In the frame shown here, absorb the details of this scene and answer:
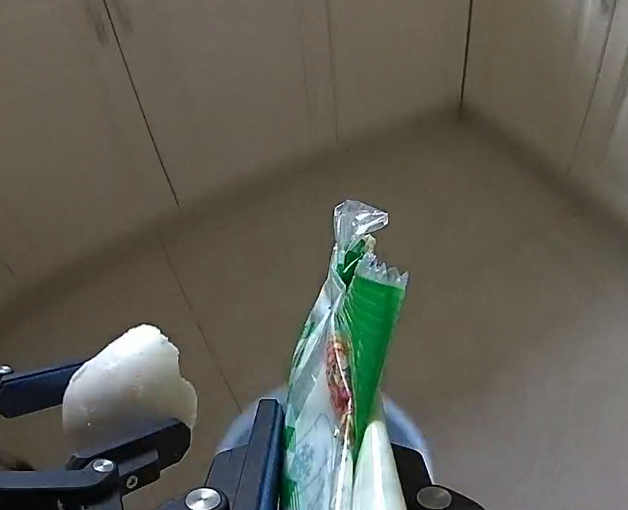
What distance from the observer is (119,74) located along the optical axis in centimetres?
72.2

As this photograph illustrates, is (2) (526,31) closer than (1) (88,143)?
No

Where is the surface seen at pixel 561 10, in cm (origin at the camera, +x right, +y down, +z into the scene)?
(53.0, -54.7, 76.1)

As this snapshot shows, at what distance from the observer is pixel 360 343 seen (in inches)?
3.59

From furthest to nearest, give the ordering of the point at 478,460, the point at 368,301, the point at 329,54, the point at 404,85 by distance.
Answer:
the point at 404,85
the point at 329,54
the point at 478,460
the point at 368,301

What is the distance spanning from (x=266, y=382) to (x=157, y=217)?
47.3cm

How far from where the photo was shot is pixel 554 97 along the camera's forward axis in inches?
35.79

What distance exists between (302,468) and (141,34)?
0.815 m

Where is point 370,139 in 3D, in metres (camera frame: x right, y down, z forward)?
(0.150, -0.310, 1.164)

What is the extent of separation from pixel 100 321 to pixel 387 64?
0.879 meters

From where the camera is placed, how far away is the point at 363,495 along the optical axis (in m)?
0.069

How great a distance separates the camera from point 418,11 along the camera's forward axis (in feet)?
3.102

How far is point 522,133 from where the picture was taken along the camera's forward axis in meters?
1.067

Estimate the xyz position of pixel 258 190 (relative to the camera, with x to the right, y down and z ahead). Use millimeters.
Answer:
(-134, -157, 1078)

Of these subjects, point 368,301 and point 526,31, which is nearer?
point 368,301

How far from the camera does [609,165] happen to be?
2.781 ft

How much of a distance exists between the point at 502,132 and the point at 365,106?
1.288 ft

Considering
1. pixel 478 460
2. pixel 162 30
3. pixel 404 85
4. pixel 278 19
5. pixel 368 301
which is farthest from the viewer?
pixel 404 85

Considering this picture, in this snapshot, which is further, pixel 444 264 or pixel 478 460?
pixel 444 264

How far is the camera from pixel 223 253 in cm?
95.0

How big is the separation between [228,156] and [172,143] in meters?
0.142

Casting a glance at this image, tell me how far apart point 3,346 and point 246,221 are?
637 millimetres

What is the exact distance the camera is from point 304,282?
34.82 inches
